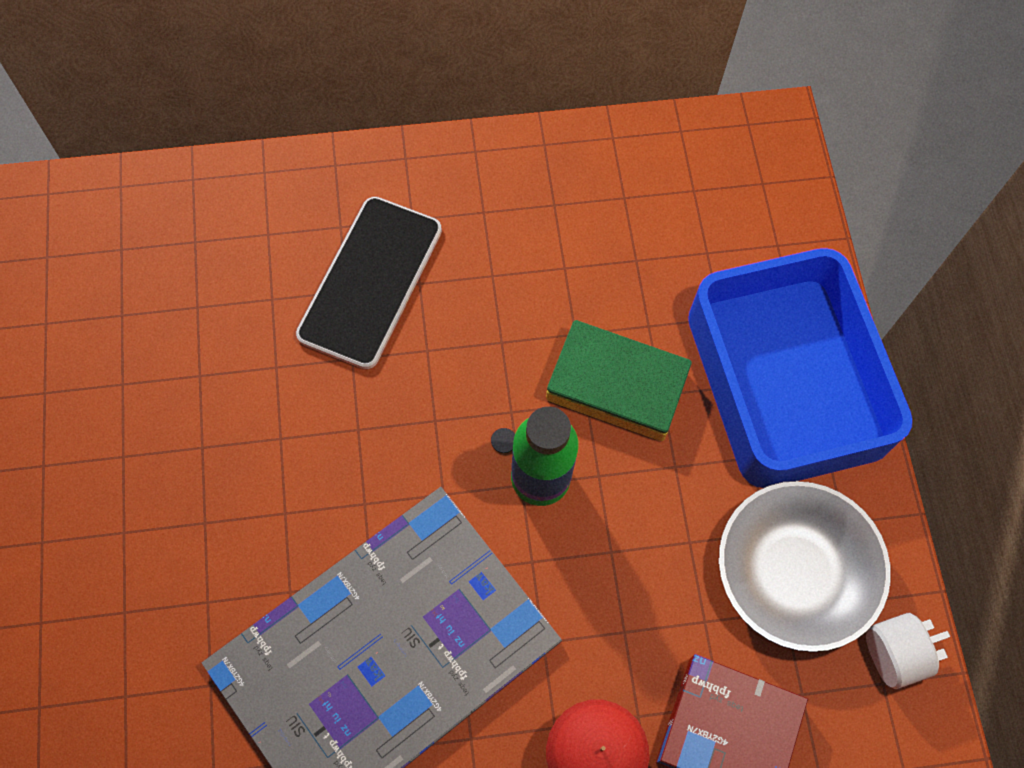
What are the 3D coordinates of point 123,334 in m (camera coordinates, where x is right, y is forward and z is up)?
(-0.308, 0.921, 0.039)

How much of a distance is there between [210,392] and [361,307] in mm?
135

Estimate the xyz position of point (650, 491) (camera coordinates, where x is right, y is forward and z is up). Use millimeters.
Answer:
(105, 884, -82)

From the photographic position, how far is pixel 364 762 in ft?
2.615

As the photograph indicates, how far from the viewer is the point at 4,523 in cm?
86.3

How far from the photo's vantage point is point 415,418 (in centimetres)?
90.1

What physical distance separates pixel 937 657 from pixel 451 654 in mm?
339

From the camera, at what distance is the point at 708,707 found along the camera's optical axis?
802 millimetres

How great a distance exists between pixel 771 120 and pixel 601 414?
1.049 ft

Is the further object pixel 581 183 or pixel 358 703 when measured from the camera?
pixel 581 183

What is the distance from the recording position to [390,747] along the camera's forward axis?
31.54 inches

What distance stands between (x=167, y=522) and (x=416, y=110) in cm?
63.1

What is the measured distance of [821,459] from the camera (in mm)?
846

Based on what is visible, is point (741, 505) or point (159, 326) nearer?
point (741, 505)

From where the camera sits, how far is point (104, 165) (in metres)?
0.977

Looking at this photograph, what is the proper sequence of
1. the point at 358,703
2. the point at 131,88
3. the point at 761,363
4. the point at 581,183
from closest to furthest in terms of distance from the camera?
the point at 358,703 < the point at 761,363 < the point at 581,183 < the point at 131,88

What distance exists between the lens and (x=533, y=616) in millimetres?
837

